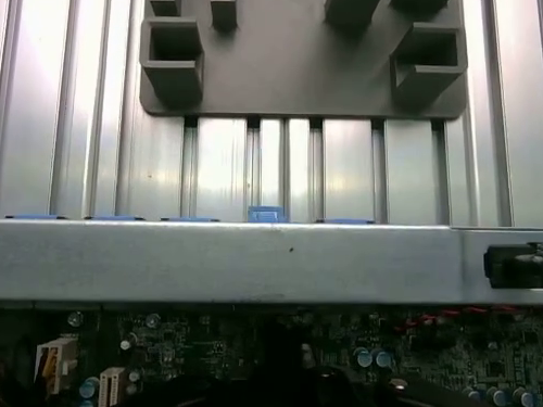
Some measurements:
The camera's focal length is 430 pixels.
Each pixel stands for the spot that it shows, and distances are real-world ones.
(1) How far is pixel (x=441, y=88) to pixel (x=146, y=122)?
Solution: 0.181 m
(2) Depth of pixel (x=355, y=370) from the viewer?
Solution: 0.230 m
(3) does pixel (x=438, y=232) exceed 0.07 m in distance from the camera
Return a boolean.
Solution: True
